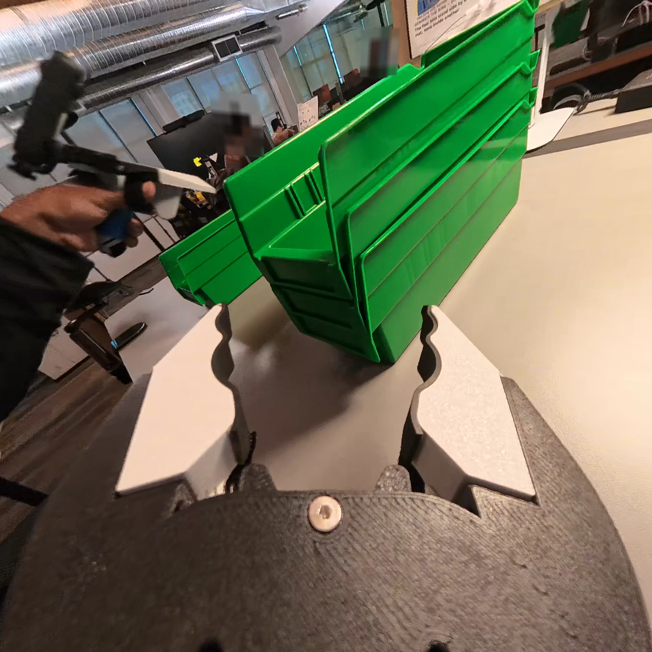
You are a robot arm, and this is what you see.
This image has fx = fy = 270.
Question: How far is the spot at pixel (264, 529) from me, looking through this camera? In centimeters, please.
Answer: 4.8 centimeters.

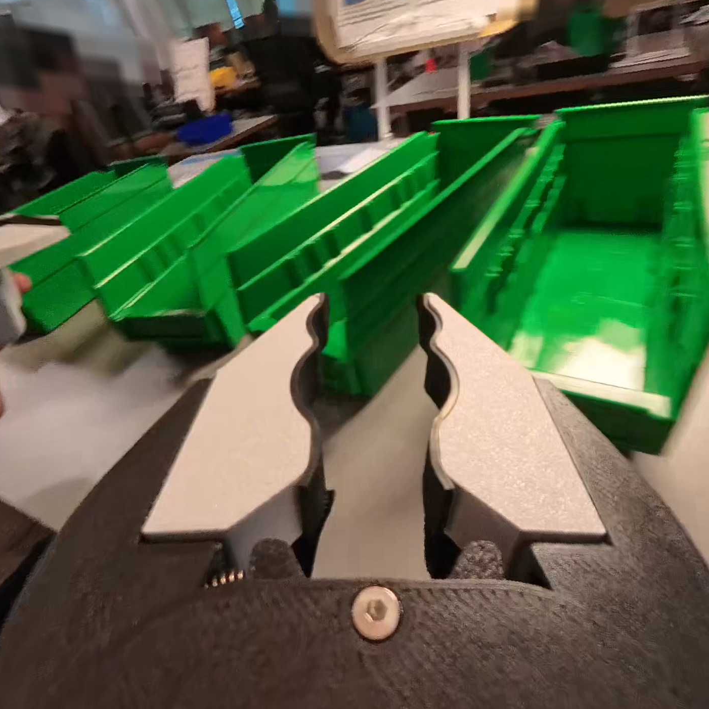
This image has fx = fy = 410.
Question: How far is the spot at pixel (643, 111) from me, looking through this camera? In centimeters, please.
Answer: 30.8 centimeters.

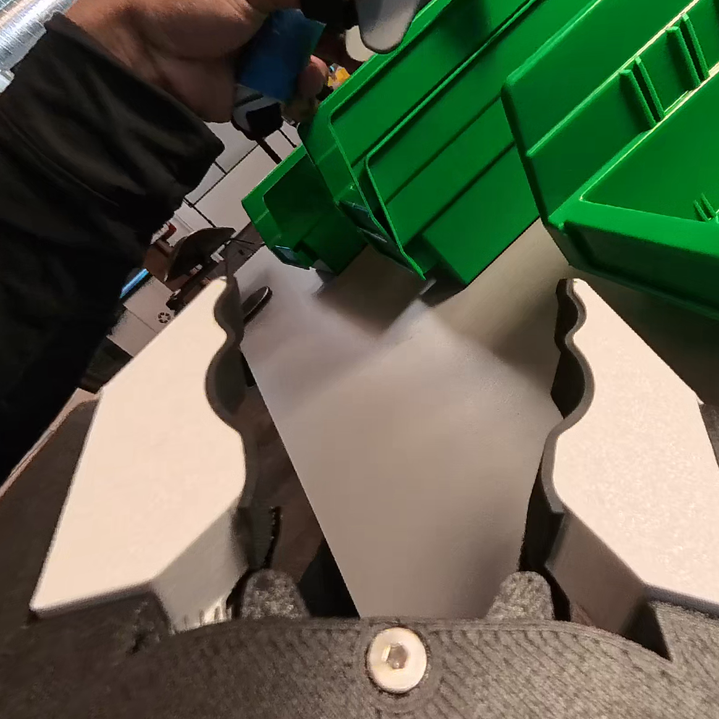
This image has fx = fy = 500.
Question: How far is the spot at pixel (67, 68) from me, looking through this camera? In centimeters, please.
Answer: 24.3 centimeters.

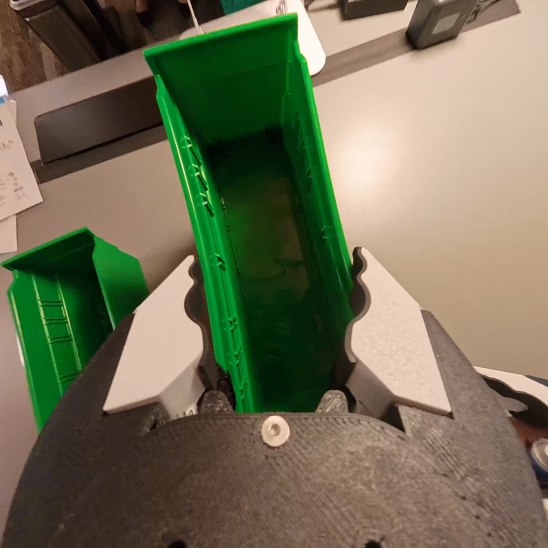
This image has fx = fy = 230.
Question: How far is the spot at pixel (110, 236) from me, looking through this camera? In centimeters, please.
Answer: 36.7 centimeters.

